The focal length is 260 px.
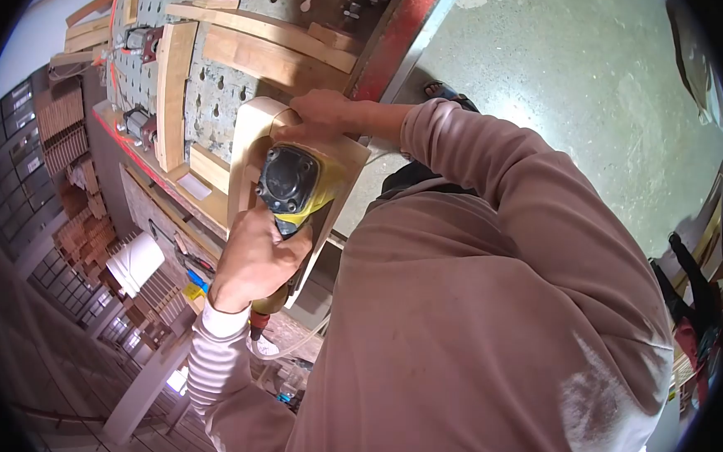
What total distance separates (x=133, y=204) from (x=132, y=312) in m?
12.08

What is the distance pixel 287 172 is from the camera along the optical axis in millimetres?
205

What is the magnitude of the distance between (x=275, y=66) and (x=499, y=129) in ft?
1.50

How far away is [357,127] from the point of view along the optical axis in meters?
0.30

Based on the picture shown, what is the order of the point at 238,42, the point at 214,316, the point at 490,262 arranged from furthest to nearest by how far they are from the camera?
the point at 238,42, the point at 214,316, the point at 490,262

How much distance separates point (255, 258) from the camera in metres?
0.22

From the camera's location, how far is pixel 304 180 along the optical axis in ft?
0.68

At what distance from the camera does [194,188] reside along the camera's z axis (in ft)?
2.32

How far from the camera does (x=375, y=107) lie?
0.967 ft

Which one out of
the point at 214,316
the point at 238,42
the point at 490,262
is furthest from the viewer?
the point at 238,42

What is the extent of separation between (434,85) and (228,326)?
3.614 ft

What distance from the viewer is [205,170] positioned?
2.312 feet

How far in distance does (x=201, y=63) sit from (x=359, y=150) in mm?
574

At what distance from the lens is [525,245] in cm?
17.6

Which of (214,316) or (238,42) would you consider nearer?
(214,316)

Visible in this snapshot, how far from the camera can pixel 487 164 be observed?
0.22 meters

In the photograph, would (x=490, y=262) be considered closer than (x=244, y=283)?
Yes

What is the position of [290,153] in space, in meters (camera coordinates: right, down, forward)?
(-0.059, -0.061, 0.202)

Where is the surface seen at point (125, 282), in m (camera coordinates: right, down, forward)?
(-1.387, 0.339, 0.985)

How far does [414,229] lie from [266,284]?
0.17 m

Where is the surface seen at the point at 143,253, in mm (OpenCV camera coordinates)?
(-1355, 174, 1147)

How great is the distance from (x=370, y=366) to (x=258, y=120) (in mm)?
373
